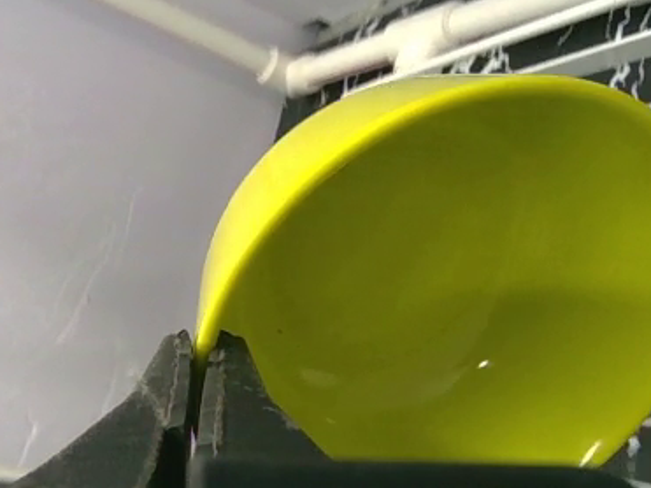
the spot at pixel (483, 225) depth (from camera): 7.2 in
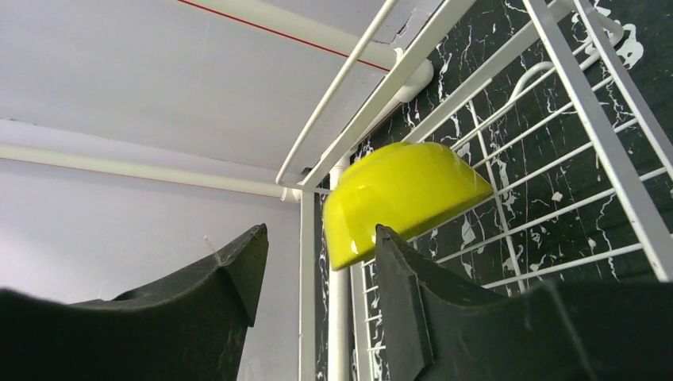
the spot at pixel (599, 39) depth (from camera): 6.3 in
